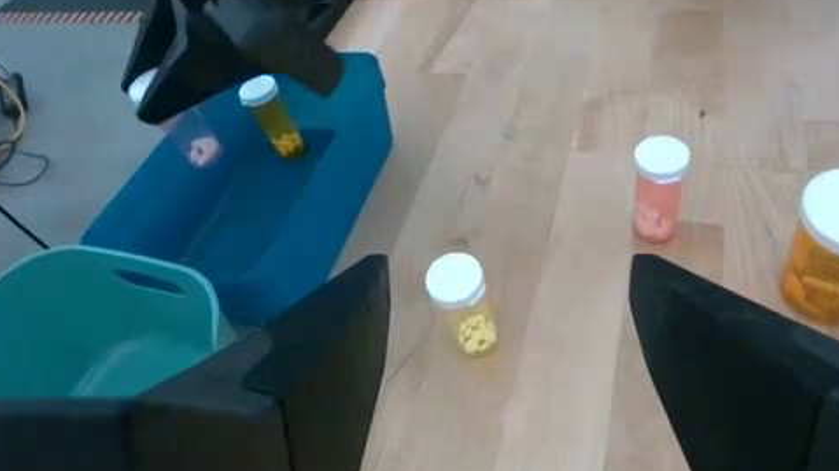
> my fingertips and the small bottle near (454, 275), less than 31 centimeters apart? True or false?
True
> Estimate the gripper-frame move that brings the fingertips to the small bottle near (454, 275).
1.4 centimeters left, 7.1 centimeters down, 13.0 centimeters forward
